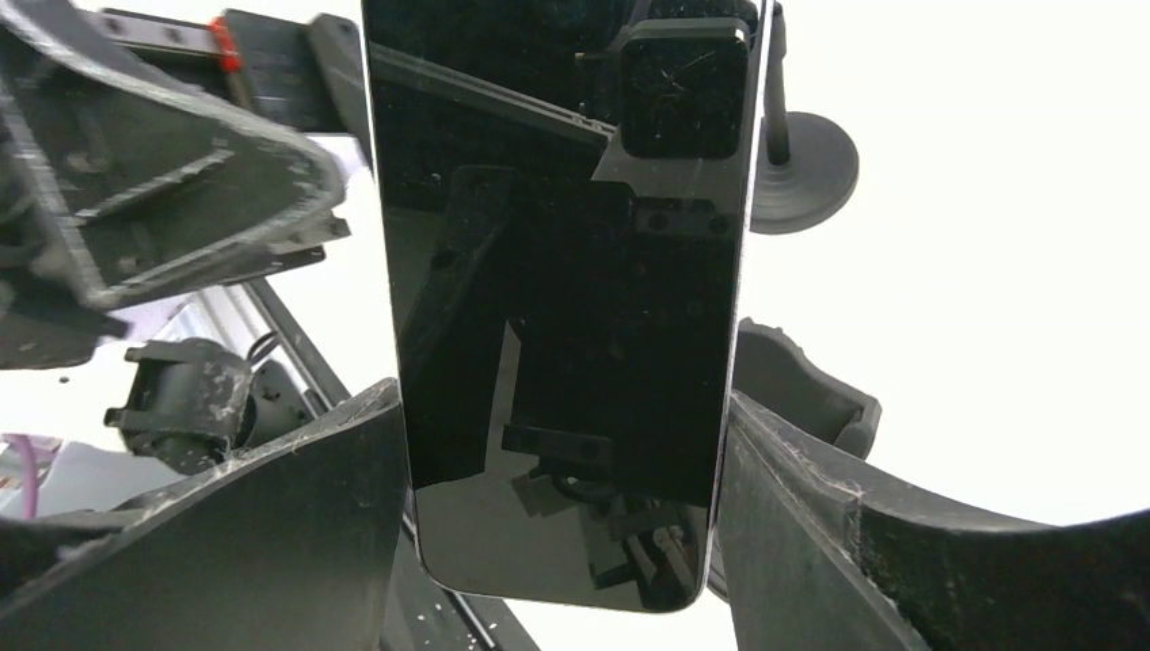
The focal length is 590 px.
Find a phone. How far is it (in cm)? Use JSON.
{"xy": [564, 109], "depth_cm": 10.1}
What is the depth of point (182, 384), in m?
0.407
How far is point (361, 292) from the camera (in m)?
0.586
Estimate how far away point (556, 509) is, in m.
0.130
